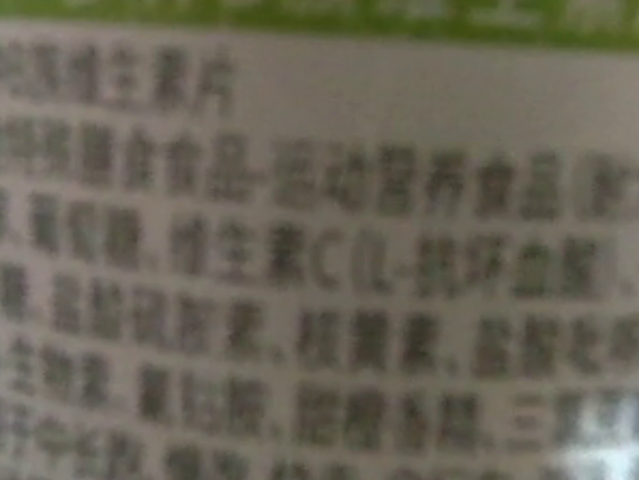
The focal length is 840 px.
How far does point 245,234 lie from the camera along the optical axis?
0.04 meters

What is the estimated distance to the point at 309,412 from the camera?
0.04 meters

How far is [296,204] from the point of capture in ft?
0.14

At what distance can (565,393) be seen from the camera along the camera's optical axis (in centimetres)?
4.5

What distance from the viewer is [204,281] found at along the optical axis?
0.04 meters

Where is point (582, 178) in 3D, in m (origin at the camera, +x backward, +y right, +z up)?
(-0.043, 0.013, 0.003)

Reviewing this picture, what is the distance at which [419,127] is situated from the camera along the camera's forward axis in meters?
0.04

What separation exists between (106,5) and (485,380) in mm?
27

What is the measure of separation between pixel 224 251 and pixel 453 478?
1.6 centimetres

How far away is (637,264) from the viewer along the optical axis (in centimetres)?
4.5

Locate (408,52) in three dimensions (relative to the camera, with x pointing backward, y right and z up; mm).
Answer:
(-41, 4, 9)

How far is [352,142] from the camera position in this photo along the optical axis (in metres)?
0.04

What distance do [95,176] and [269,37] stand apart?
0.038ft

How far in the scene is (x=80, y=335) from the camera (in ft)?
0.14

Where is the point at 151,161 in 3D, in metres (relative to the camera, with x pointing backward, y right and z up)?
(-0.042, -0.009, 0.004)

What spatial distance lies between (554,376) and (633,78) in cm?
1.6
